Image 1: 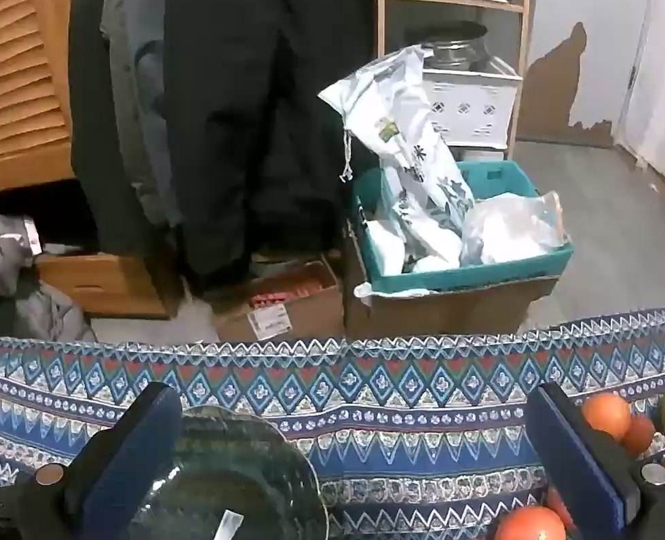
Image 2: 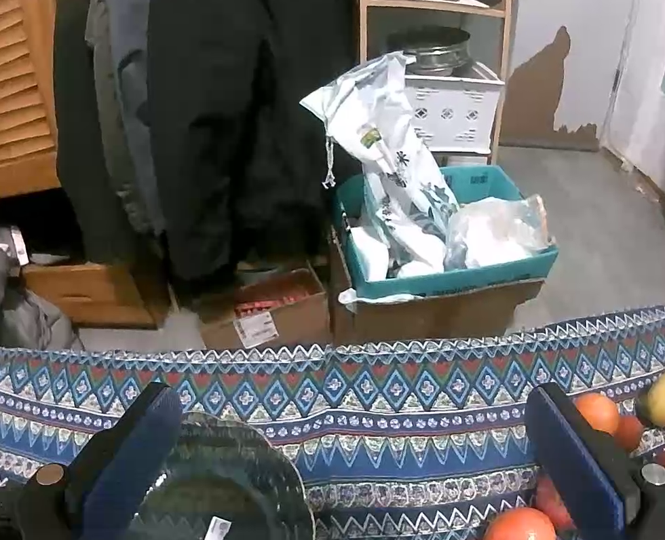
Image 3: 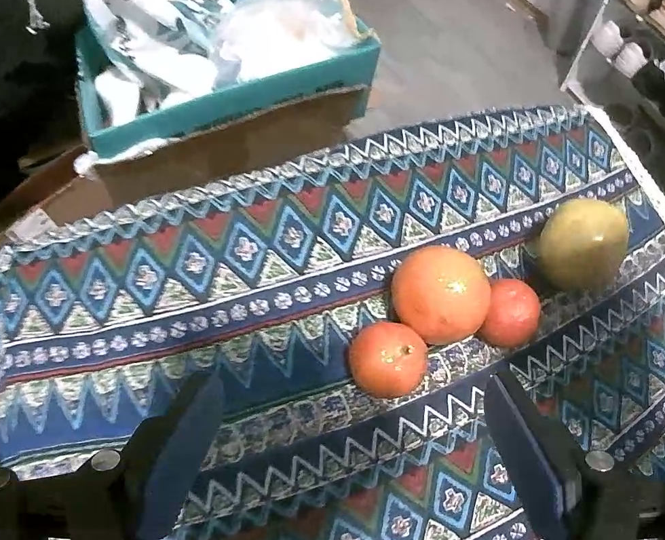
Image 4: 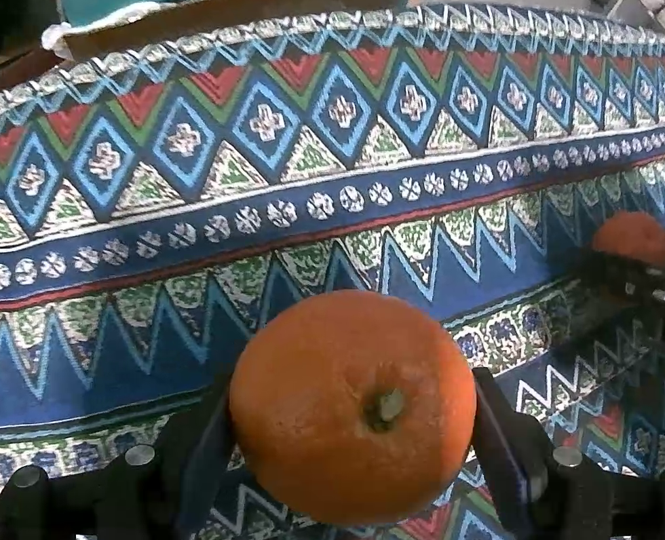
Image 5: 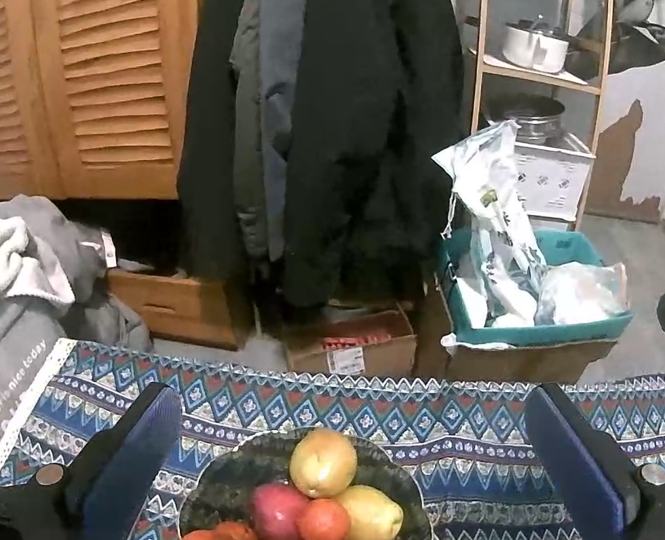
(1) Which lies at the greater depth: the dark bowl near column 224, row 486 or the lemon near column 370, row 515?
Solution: dark bowl
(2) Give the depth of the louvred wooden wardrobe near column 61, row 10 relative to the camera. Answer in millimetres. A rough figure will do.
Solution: 557
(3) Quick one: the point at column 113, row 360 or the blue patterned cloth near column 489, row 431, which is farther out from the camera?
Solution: point at column 113, row 360
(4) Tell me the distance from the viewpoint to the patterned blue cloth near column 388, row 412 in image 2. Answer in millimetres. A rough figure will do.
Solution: 428
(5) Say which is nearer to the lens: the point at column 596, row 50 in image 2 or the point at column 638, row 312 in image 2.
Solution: point at column 638, row 312 in image 2
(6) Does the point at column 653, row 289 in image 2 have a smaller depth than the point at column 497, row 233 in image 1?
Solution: No.
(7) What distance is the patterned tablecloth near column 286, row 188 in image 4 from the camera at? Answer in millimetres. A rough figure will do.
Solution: 176
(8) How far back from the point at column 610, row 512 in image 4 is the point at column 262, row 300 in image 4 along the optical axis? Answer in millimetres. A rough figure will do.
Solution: 109
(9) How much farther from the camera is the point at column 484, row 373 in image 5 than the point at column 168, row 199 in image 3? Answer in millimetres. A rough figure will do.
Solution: 403
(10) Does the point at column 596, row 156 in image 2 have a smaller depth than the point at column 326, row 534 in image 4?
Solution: No.
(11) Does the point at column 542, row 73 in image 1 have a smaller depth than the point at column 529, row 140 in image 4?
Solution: No.
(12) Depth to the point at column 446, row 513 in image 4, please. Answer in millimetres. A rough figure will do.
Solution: 147
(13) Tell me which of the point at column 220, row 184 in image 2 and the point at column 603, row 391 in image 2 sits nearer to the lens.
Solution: point at column 603, row 391 in image 2
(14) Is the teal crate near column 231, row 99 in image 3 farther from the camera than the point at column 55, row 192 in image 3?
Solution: No.
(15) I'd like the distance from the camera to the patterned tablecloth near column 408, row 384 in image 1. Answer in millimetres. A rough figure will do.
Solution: 442
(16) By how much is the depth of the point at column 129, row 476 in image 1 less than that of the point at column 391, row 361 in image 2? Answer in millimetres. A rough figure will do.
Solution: 384
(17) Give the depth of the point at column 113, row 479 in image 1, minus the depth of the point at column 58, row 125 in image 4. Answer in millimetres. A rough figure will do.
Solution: -79
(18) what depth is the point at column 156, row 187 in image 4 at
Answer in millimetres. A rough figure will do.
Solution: 163
